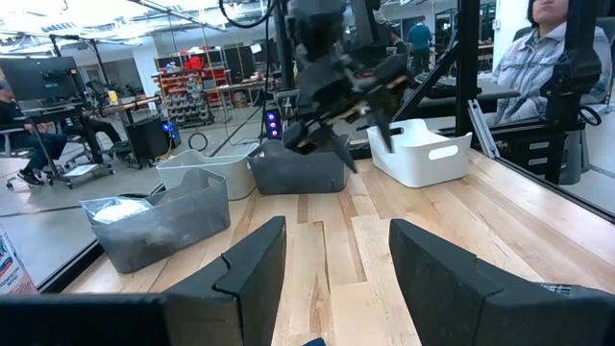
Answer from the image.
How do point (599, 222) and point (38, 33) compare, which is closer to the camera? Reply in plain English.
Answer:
I'd say point (599, 222).
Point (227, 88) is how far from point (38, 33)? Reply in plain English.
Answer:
Best guess: 1.989 m.
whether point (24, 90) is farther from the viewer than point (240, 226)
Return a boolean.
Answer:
true
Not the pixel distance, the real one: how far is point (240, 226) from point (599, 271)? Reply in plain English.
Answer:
I'd say 0.372 m.
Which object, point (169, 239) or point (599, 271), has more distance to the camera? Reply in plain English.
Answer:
That would be point (169, 239).
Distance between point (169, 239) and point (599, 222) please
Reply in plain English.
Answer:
Just about 0.486 m.
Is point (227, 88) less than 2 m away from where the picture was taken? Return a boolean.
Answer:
false
